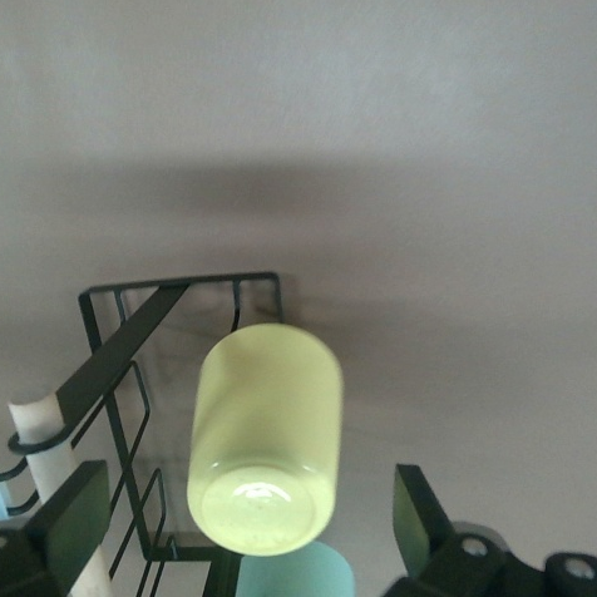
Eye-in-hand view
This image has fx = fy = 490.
Roughly how long would you say the yellow cup at (266, 434) is?
a. 21 mm
b. 62 mm
c. 36 mm
d. 104 mm
d. 104 mm
check: width of the yellow cup at (266, 434) < 200 mm?
a. Yes
b. No
a. Yes
How far is the yellow cup at (266, 434) from the mint cup at (297, 577)?
a. 976 mm
b. 504 mm
c. 260 mm
d. 134 mm
d. 134 mm
Let me know the depth of the yellow cup at (266, 434).
a. 415 mm
b. 192 mm
c. 89 mm
d. 41 mm
b. 192 mm
